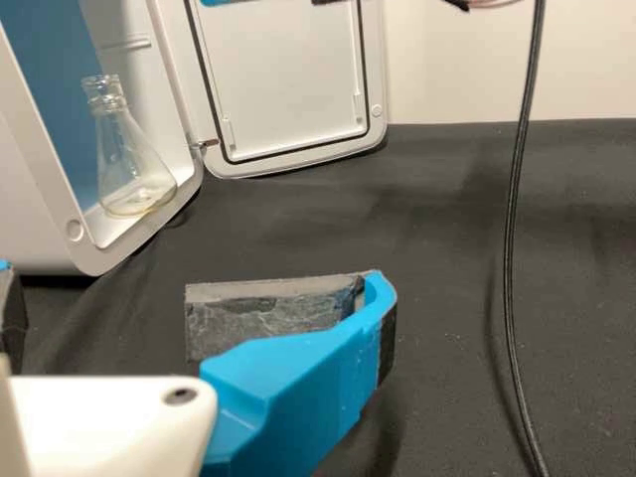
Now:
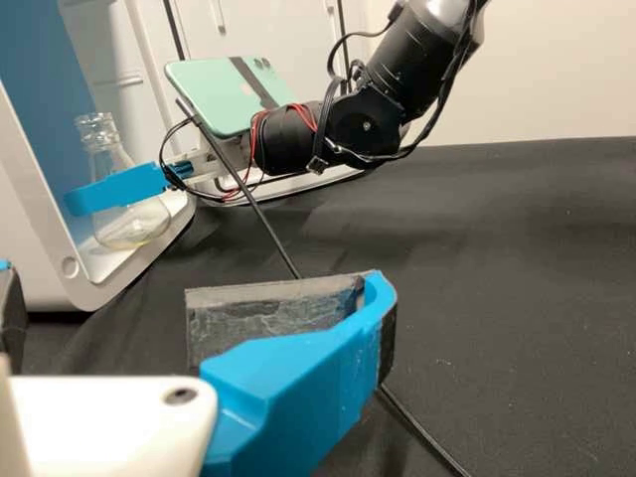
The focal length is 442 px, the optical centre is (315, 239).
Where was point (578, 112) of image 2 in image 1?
[598, 94]
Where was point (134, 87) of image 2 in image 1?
[142, 51]
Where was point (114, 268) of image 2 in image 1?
[120, 234]
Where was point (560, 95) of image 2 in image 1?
[581, 75]
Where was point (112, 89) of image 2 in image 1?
[120, 52]
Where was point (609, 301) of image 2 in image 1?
[623, 284]
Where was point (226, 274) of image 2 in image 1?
[231, 245]
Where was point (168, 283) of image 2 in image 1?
[173, 252]
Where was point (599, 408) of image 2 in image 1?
[610, 390]
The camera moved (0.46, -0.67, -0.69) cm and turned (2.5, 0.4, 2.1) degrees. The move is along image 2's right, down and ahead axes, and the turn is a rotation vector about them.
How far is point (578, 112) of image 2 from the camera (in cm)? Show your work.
Match in image 1: (598, 94)
Lens distortion: too large to triangulate
Depth by eye ≈ 63.6 cm
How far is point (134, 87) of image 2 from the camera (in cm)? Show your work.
Match in image 1: (142, 51)
Lens distortion: small
Without the rotation = (142, 51) rotated by (-2.5, -0.4, -2.1) degrees = (135, 79)
Disparity in y = 79 − 87 = -8 px, too small to triangulate
Depth by eye ≈ 54.0 cm
